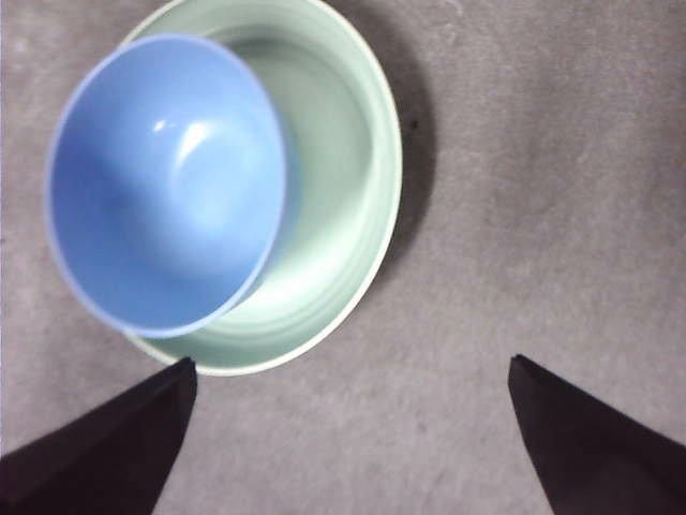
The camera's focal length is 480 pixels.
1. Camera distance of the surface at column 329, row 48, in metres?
approx. 0.240 m
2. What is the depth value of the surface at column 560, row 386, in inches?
approx. 4.0 in
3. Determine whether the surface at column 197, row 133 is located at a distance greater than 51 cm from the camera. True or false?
false
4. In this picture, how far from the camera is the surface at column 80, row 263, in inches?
approx. 9.8 in
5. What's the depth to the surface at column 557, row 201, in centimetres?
approx. 21.7 cm
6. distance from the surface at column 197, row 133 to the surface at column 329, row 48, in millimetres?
approx. 92 mm
